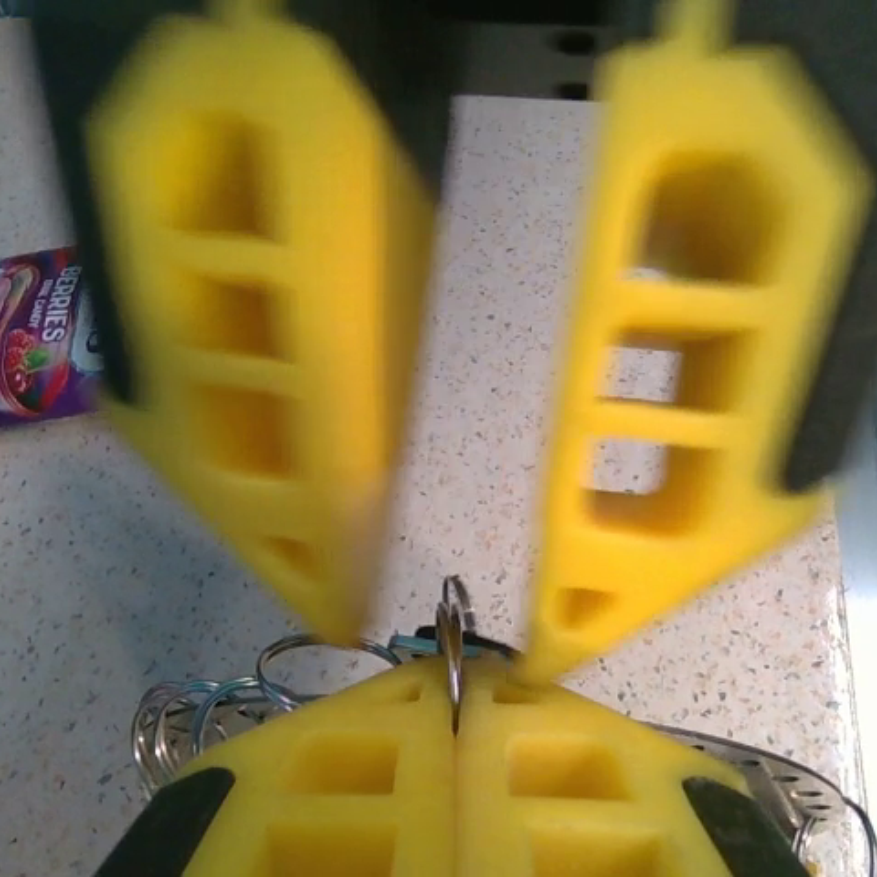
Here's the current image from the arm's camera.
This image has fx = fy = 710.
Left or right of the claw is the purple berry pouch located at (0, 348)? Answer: left
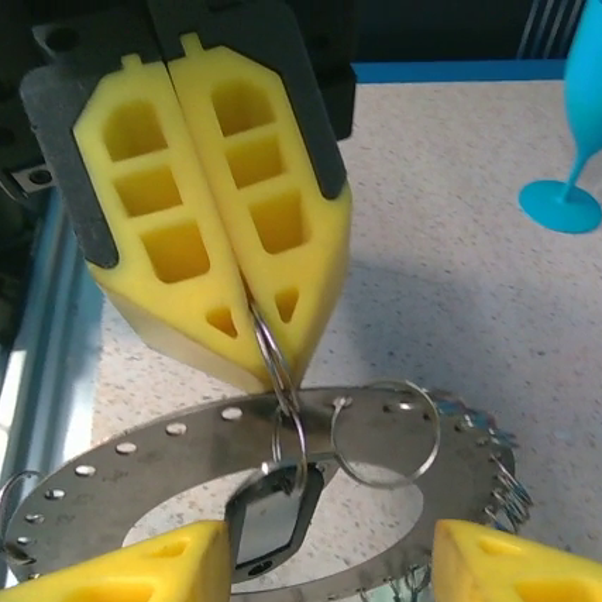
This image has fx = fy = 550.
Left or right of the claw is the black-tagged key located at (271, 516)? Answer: left
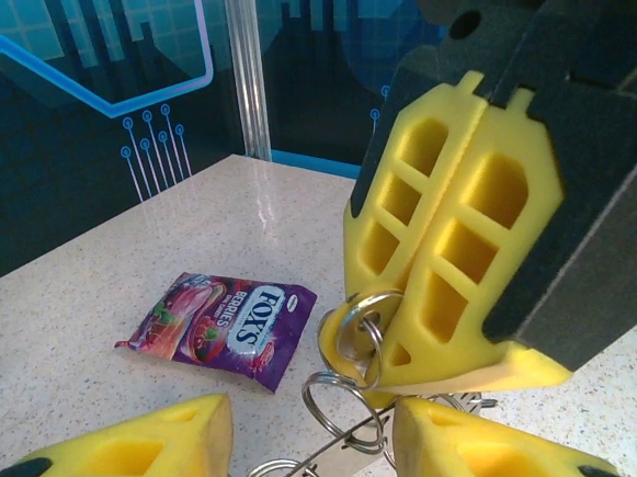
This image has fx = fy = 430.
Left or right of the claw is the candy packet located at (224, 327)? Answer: left
